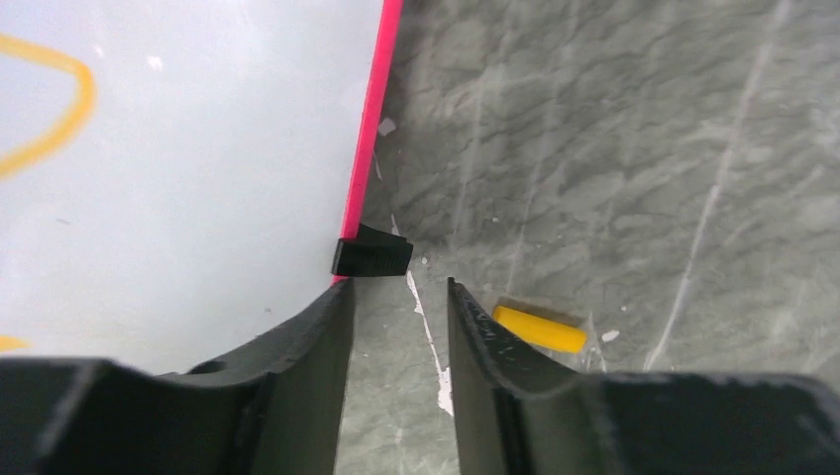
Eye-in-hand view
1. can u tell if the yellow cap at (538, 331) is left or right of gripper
right
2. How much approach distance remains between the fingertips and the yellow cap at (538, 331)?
1.1 cm
